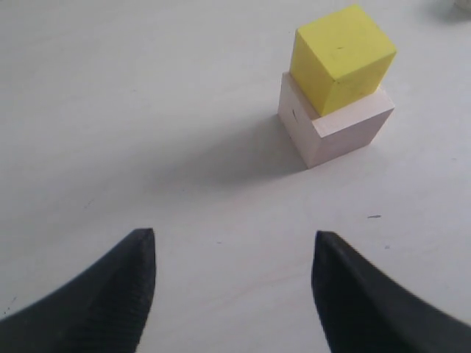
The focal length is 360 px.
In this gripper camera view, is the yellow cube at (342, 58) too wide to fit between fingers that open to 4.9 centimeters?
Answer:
yes
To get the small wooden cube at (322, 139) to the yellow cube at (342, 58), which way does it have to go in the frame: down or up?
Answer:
up
